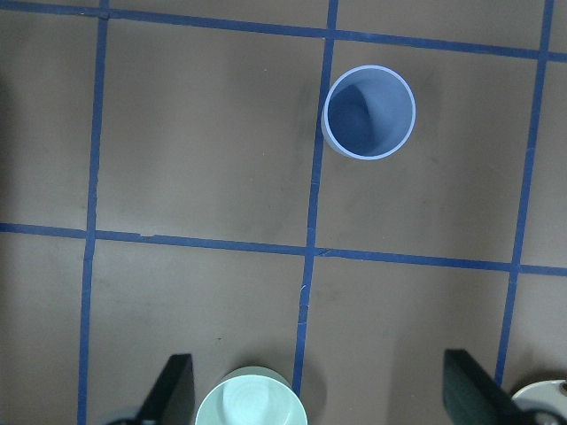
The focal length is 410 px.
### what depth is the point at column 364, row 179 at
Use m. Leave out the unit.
0.457

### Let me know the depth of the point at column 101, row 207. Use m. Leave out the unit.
0.455

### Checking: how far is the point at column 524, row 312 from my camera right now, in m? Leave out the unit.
0.476

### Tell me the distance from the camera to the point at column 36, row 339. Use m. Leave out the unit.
0.468

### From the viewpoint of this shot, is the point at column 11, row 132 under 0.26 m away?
no

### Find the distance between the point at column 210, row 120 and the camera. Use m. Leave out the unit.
0.447

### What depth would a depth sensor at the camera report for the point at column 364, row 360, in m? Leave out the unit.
0.478

